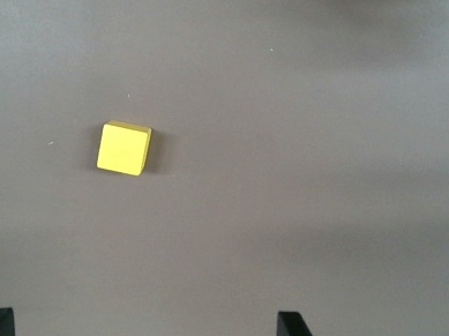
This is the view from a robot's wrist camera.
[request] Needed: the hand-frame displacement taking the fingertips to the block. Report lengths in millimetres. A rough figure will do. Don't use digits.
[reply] left: forty-eight millimetres, up: thirty-six millimetres, forward: three hundred thirty-three millimetres
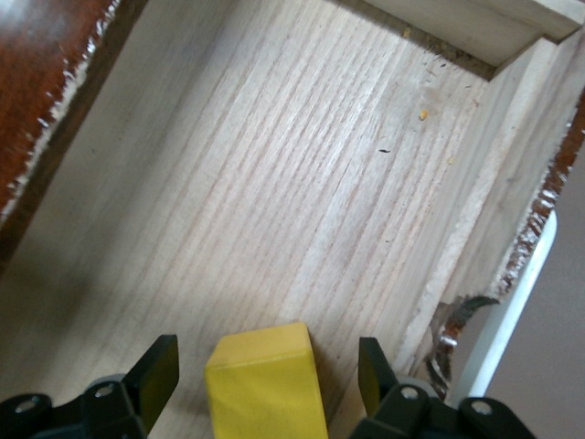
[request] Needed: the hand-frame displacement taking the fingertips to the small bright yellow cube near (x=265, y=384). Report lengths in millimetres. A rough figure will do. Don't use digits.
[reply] left: three millimetres, down: sixteen millimetres, back: three millimetres
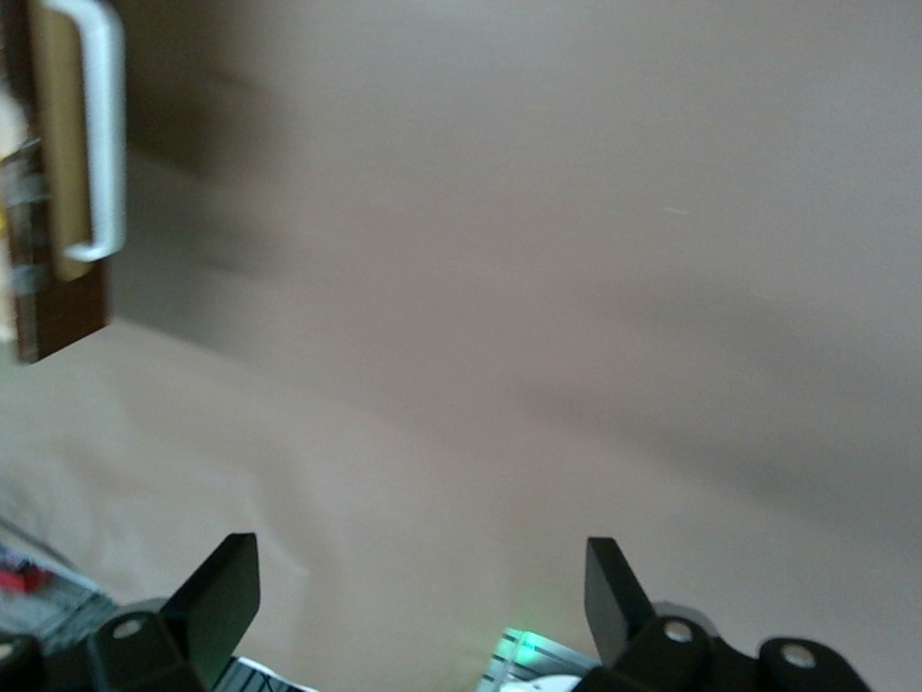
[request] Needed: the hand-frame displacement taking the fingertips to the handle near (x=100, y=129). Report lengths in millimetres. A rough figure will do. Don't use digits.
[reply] left: two hundred twenty-seven millimetres, up: one hundred eighty millimetres, forward: two hundred twenty-four millimetres
